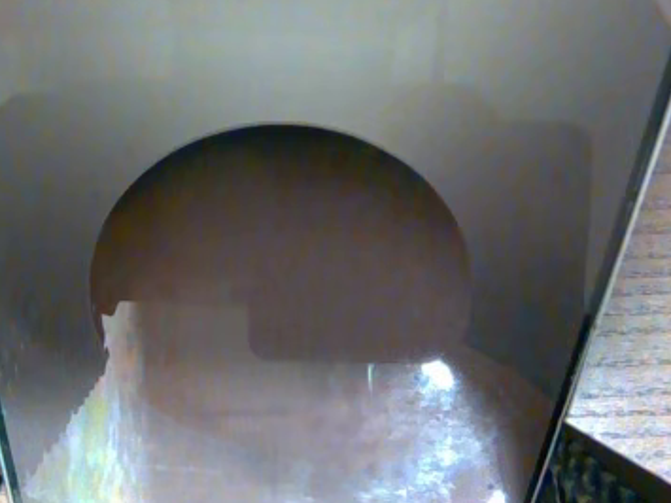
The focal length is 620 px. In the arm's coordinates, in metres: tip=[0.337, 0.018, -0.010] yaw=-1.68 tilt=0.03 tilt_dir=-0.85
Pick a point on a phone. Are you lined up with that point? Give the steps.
Phone: pixel (293, 108)
Going straight down, the gripper lands at: (261, 452)
Offset right in the picture ≈ 0.004 m
Offset up in the picture ≈ 0.055 m
Picture right, in the arm's axes = (cos(yaw), sin(yaw)) = (cos(-1.68), sin(-1.68)) = (-0.109, -0.994)
Picture up, in the arm's axes = (-sin(yaw), cos(yaw)) = (0.994, -0.109)
Move = offset right × picture right + offset up × picture up = 0.004 × (-0.109, -0.994) + 0.055 × (0.994, -0.109) = (0.054, -0.010) m
New position = tip + move = (0.337, 0.018) + (0.054, -0.010) = (0.391, 0.008) m
Length of the move = √(0.054² + (-0.010)²) = 0.055 m
Lined up (within 0.02 m)? 0.055 ≥ 0.02, so no
